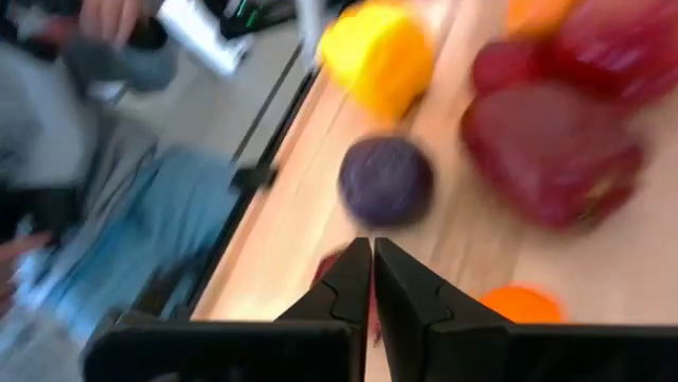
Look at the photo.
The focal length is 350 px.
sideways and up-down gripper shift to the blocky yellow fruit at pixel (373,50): right by 1 centimetre, up by 6 centimetres
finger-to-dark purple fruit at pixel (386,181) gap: 9 centimetres
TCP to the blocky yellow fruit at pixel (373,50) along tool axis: 15 centimetres
